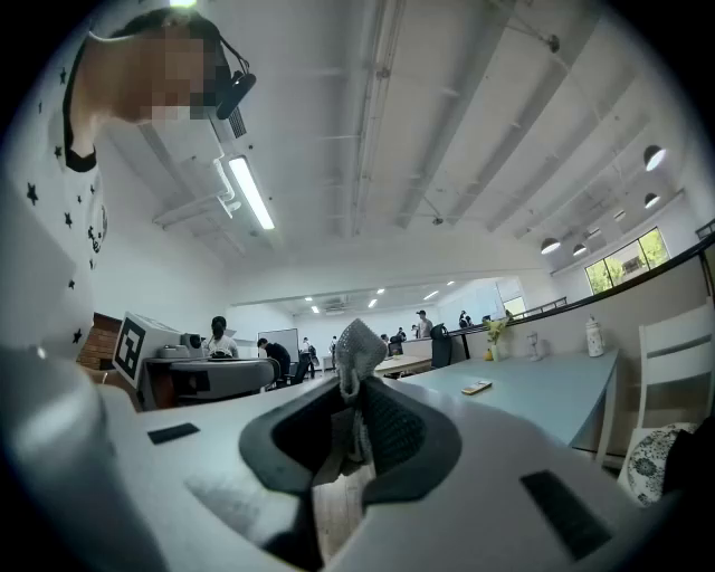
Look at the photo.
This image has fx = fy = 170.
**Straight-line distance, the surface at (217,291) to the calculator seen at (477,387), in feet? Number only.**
12.8

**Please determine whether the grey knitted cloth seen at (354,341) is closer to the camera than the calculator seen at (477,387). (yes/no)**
Yes.

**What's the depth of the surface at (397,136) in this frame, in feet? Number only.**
6.1

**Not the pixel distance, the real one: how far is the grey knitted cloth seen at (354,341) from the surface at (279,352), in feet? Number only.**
11.6

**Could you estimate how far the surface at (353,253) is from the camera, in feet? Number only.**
11.4

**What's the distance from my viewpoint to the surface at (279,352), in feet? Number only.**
10.0

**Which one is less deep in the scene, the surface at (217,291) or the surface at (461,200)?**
surface at (217,291)

